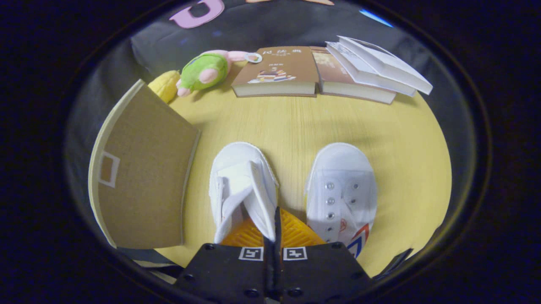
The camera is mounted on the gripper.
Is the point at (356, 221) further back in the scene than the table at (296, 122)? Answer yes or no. no
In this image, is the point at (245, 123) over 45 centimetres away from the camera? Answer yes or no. no
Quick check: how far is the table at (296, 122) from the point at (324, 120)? 4.8 centimetres
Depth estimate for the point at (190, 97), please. 31.7 centimetres
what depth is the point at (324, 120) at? 20.8 centimetres
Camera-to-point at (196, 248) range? 16.4 centimetres
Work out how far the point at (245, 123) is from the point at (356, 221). 23.5 centimetres
